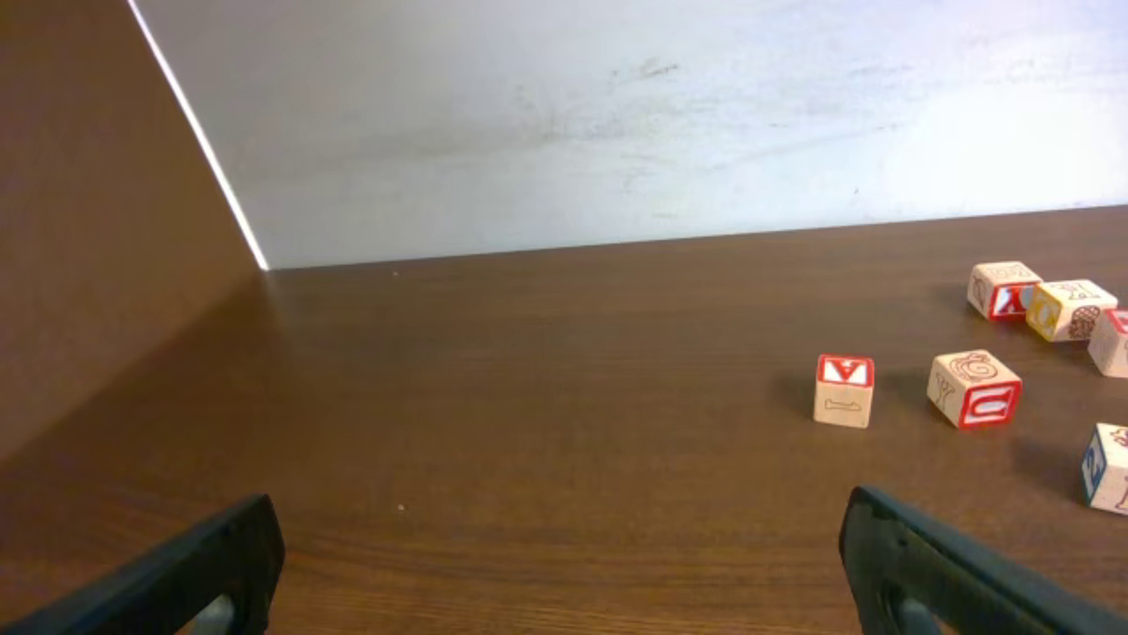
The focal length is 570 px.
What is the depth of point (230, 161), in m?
0.663
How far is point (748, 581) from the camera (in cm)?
26.4
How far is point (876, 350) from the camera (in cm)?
39.6
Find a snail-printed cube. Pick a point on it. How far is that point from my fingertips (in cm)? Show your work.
Where the fingertips would meet: at (558, 521), depth ≈ 9.5 cm
Snail-printed cube: at (973, 385), depth ≈ 30.8 cm
Forward = object depth − fingertip depth = 30.8 − 9.5 = 21.3 cm
Right of the fingertips ≈ 22.3 cm
Down from the fingertips ≈ 0.2 cm
Distance = √(forward² + right² + down²) = √(21.3² + 22.3² + 0.2²) = 30.8 cm
